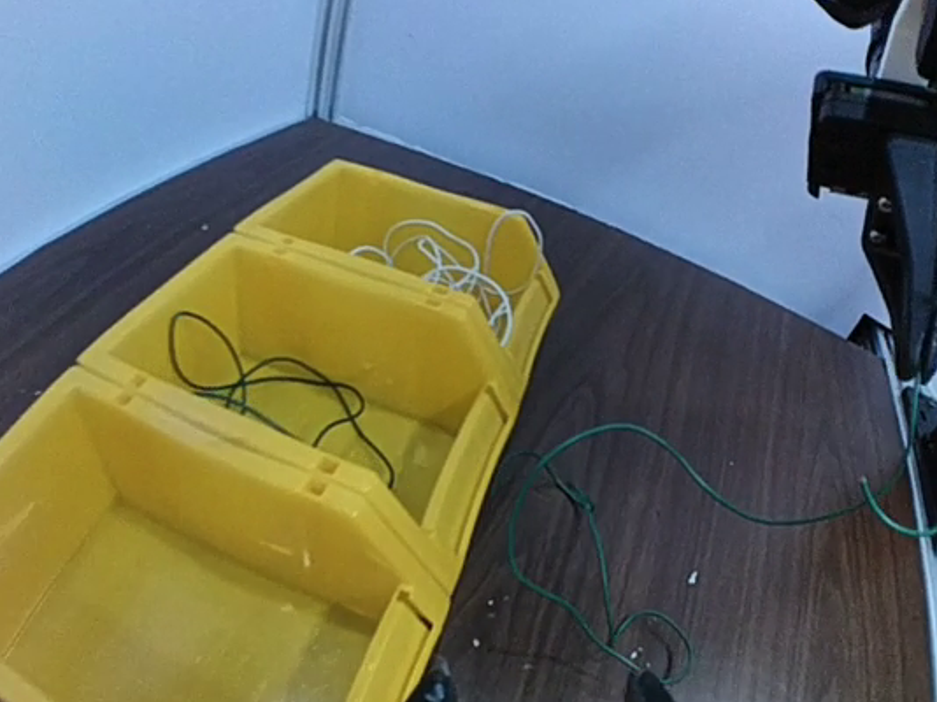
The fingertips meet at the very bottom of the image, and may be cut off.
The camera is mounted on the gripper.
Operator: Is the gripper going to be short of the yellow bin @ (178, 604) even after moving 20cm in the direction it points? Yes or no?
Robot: no
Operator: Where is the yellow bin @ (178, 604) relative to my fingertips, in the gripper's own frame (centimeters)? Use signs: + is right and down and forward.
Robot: -15.5, 8.3, 9.0
